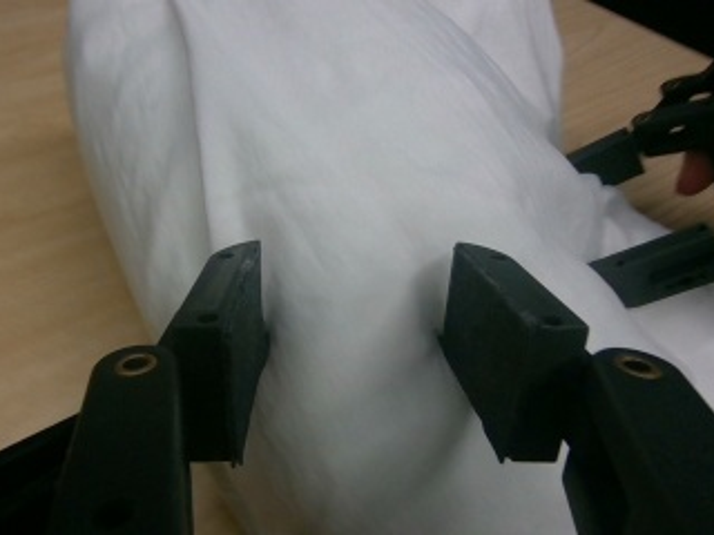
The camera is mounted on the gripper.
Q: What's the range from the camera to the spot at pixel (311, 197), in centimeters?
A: 11.4
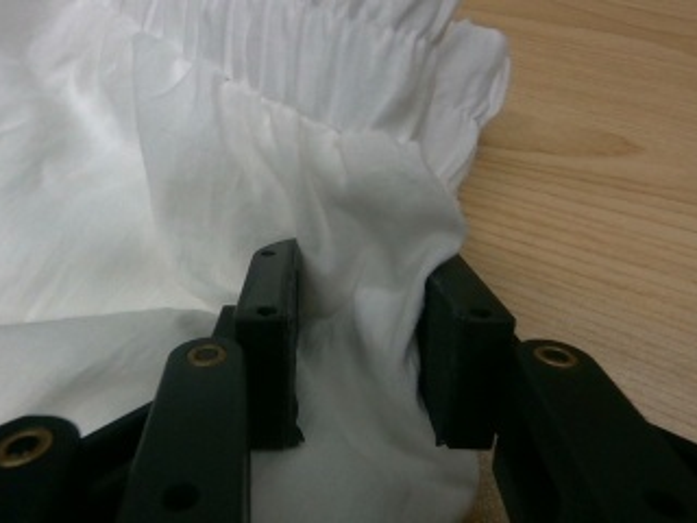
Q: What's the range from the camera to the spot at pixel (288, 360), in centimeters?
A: 7.4
